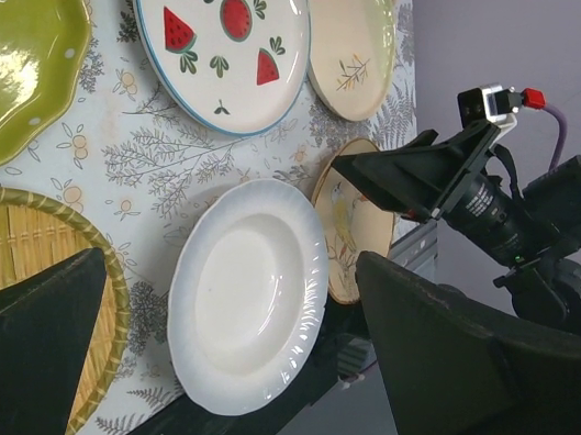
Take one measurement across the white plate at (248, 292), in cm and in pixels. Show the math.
Actual size: about 20.4 cm
Edge pixels: (216, 413), (279, 181)
Size in pixels = sqrt((279 - 216)^2 + (413 - 181)^2) = 240 px
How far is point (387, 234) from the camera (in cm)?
59.9
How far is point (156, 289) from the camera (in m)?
0.351
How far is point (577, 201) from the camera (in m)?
0.354
